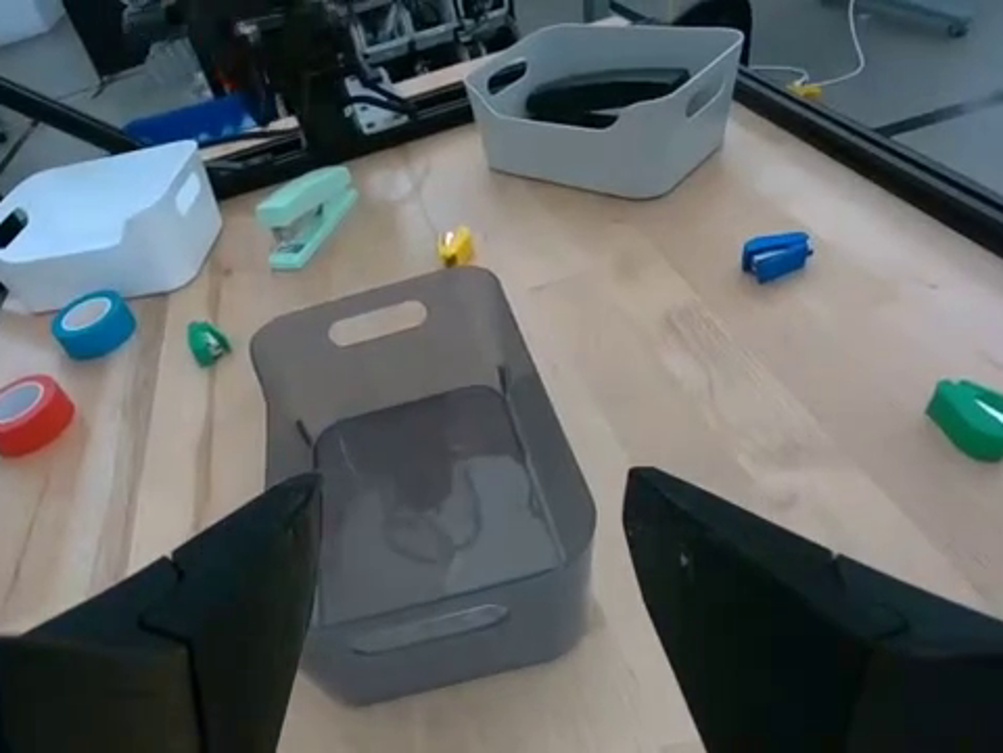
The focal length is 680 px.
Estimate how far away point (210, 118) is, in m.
2.381
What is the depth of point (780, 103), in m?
0.558
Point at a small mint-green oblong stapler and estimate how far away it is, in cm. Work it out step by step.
Position in the image: (304, 212)
Endpoints: (292, 183), (322, 243)
Span in the image = √((322 − 292)² + (243 − 183)²) = 67 px
True span ≈ 5.5 cm
Distance from the camera = focal length × true span / span in the image = 680 × 5.5 / 67 = 55.8 cm
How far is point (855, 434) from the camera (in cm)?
33.0
